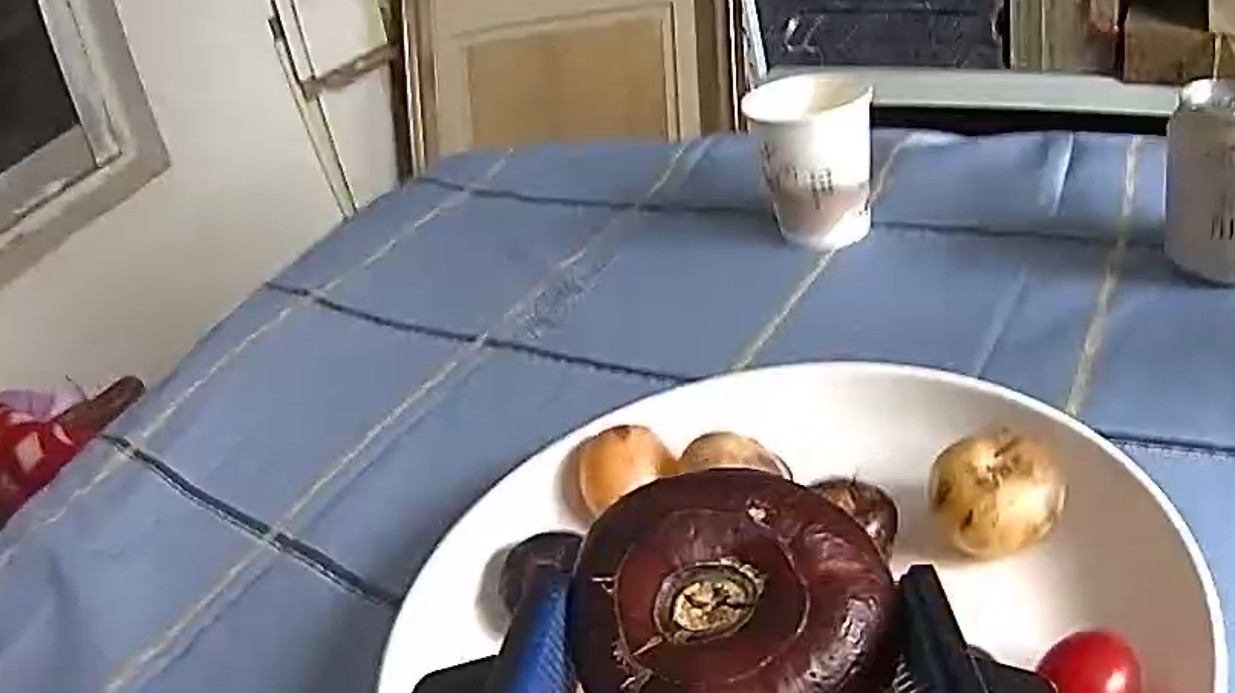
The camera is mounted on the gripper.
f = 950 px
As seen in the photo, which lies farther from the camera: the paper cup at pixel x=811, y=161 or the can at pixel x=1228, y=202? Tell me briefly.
That would be the paper cup.

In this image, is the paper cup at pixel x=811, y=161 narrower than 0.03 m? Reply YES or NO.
NO.

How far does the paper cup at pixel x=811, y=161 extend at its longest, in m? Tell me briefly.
It's about 0.102 m long.

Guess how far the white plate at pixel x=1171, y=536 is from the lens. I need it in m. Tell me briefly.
Roughly 0.270 m from the viewpoint.

